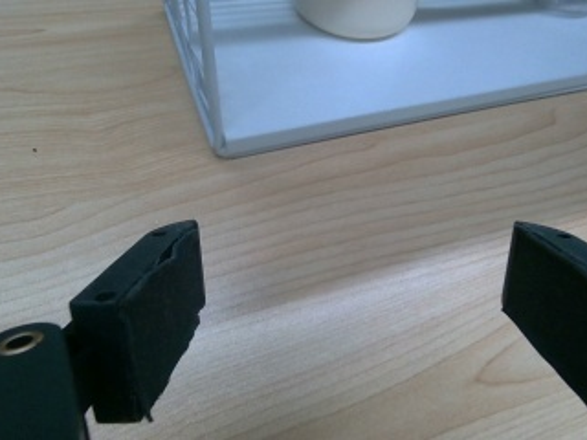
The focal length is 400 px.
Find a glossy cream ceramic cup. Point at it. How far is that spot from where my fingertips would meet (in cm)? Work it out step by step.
Where the fingertips would meet: pixel (347, 246), depth ≈ 11.4 cm
Glossy cream ceramic cup: pixel (354, 19), depth ≈ 24.4 cm
Ahead = object depth - fingertip depth = 24.4 - 11.4 = 13.0 cm
Right of the fingertips ≈ 1.6 cm
Down from the fingertips ≈ -13.1 cm
Straight-line distance = √(ahead² + right² + down²) = √(13.0² + 1.6² + (-13.1)²) = 18.5 cm
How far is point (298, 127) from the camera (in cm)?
20.5
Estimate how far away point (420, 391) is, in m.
0.15
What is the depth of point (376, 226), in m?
0.19
